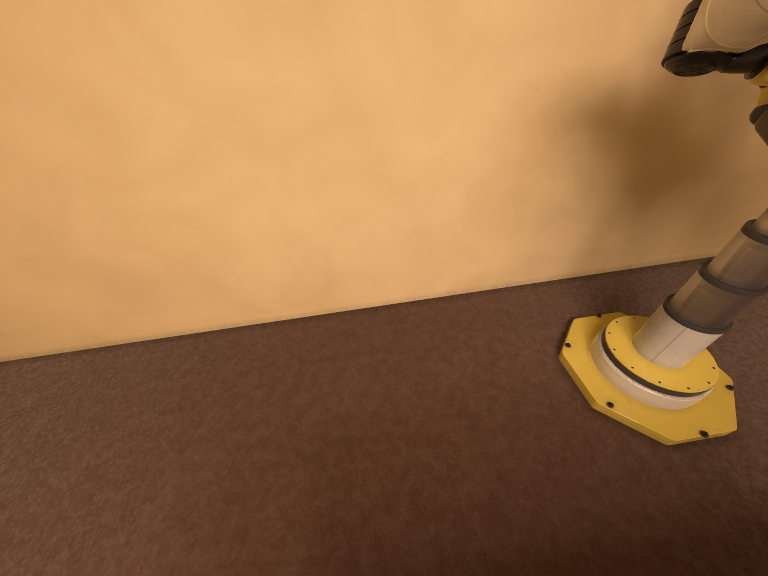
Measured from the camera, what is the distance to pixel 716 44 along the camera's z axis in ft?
1.786

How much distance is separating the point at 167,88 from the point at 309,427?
4.086 feet

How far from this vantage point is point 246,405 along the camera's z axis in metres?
1.225

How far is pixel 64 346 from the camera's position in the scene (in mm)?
1487

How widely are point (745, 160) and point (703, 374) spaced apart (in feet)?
3.420

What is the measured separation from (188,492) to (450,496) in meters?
0.922

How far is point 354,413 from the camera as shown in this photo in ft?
3.825

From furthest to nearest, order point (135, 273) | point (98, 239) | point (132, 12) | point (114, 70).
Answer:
point (135, 273)
point (98, 239)
point (114, 70)
point (132, 12)

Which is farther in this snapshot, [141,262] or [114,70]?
[141,262]

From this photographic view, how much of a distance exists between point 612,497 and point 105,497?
1743 mm

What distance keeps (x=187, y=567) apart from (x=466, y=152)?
1.670 m

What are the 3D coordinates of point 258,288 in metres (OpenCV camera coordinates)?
(-0.623, 0.002, 1.398)

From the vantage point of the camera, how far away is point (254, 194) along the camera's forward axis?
1084mm

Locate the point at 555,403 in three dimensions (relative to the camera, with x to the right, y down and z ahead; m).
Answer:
(0.692, 0.466, 1.137)

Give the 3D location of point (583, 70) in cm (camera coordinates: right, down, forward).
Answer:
(67.4, -73.5, 95.1)

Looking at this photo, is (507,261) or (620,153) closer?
(620,153)

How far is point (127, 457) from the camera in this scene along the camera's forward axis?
110.5cm

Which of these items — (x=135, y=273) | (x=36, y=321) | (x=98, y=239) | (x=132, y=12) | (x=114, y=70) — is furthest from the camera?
(x=36, y=321)

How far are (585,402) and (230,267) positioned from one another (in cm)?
162.1

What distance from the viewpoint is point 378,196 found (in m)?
1.157

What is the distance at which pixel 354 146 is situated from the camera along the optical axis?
1.016m

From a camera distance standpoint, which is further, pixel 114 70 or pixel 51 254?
pixel 51 254

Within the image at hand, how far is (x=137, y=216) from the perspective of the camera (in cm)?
108.2
